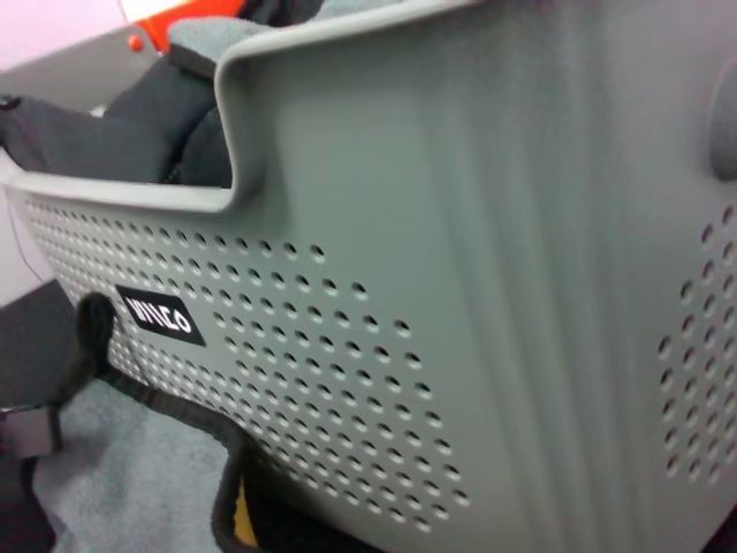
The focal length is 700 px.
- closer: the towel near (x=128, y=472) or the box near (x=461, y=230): The box.
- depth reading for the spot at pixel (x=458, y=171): 135 mm.
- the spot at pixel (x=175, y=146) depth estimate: 269 mm.
